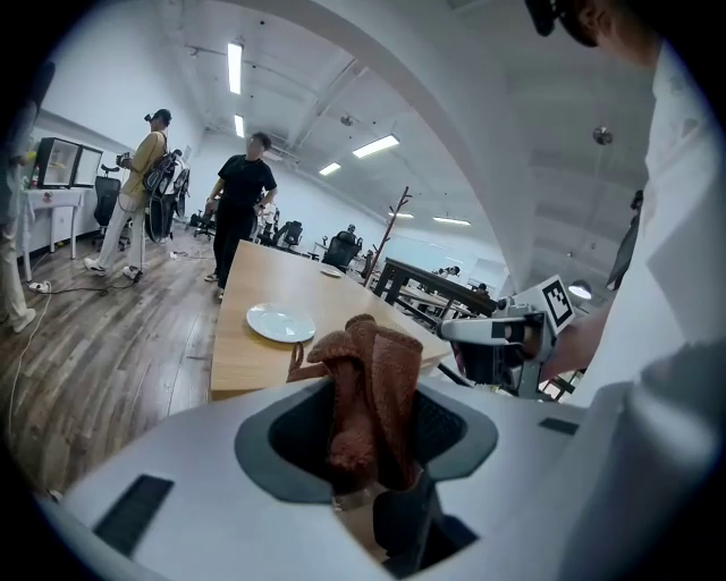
In the real scene, the surface at column 324, row 173 and the rust-brown cloth at column 369, row 393 are separated by 5.85 m, point to point.
The direct distance between the surface at column 368, row 145 and the surface at column 357, row 267 works out to 3.65 m.
Taking depth into account, the surface at column 499, row 293 and the surface at column 452, row 260 are 1.84 m apart.
In this image, the depth of the surface at column 499, row 293 is roughly 4.21 m.
Looking at the rust-brown cloth at column 369, row 393 and the surface at column 488, row 342, the camera sits closer to the rust-brown cloth at column 369, row 393.
Measured from the camera, the surface at column 357, row 267 is 5.73 m away.
The surface at column 368, row 145 is at a depth of 2.63 m.
